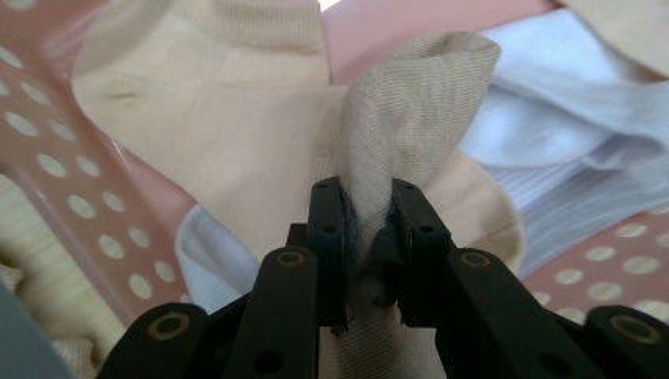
Prompt: quick q: the cream sock at <196, 103> under 300 millimetres from the cam? Answer yes or no.
Response: Yes

Prompt: The beige sock at <411, 103> — depth, in millimeters?
Response: 93 millimetres

Prompt: distance from camera to pixel <78, 217>, in millimeters?
Response: 102 millimetres

Prompt: Estimate the camera's range to pixel <166, 180>. In millimeters, please.
Response: 141 millimetres

